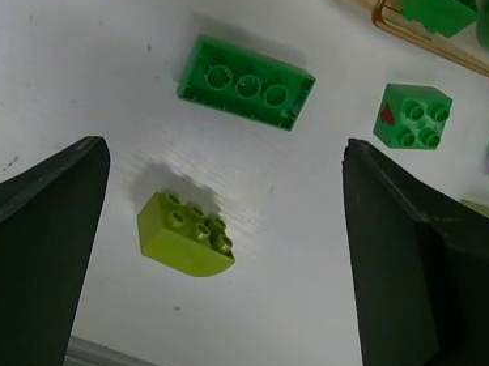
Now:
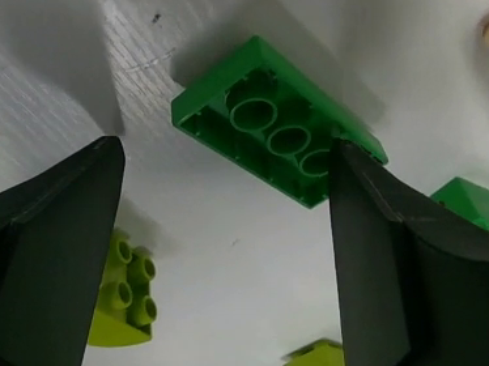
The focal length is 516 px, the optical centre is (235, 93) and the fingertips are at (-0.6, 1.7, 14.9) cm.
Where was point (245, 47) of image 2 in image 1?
[197, 42]
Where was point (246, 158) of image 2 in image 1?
[230, 107]
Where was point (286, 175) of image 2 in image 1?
[261, 111]
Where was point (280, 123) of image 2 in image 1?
[237, 77]
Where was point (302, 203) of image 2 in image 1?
[281, 128]
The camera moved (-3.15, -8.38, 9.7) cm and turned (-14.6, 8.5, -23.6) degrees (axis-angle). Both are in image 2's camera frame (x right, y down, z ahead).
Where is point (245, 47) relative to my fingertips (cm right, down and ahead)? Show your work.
Match in image 1: (197, 42)
Lens distortion: small
Corrected for the turn = (197, 42) rotated by (14.6, -8.5, 23.6) degrees = (170, -125)
Disparity in y = -125 - 47 = -172 px
Pixels from centre = -125 - 93 = -218 px
Depth = (focal length · move down - pixels from centre · move ahead) / disparity = (516 · (-8.38) - (-218) · 9.7) / (-172) = (-4324.08 - (-2114.6)) / (-172) = -2209.48 / (-172) = 12.8 cm
Right of the camera = (x - centre x) · depth / focal length = (245 - 235) · 12.8 / 516 = 0.2 cm
Down from the camera = (y - centre y) · depth / focal length = (47 - 93) · 12.8 / 516 = -1.1 cm
From the fingertips = (right, down, depth) - fingertips = (0.2, -1.1, 12.8) - (-0.6, 1.7, 14.9) = (0.8, -2.8, -2.1) cm
Would the fingertips close on that exact spot? no
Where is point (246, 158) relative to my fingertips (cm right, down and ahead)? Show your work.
Match in image 1: (230, 107)
Lens distortion: small
Corrected for the turn = (230, 107) rotated by (14.6, -8.5, 23.6) degrees = (176, -43)
Disparity in y = -43 - 158 = -201 px
Pixels from centre = -43 - 93 = -136 px
Depth = (focal length · move down - pixels from centre · move ahead) / disparity = (516 · (-8.38) - (-136) · 9.7) / (-201) = (-4324.08 - (-1319.2)) / (-201) = -3004.88 / (-201) = 14.9 cm
Right of the camera = (x - centre x) · depth / focal length = (246 - 235) · 14.9 / 516 = 0.3 cm
Down from the camera = (y - centre y) · depth / focal length = (158 - 93) · 14.9 / 516 = 1.9 cm
From the fingertips = (right, down, depth) - fingertips = (0.3, 1.9, 14.9) - (-0.6, 1.7, 14.9) = (0.9, 0.2, 0.0) cm
Would the fingertips close on that exact spot? yes
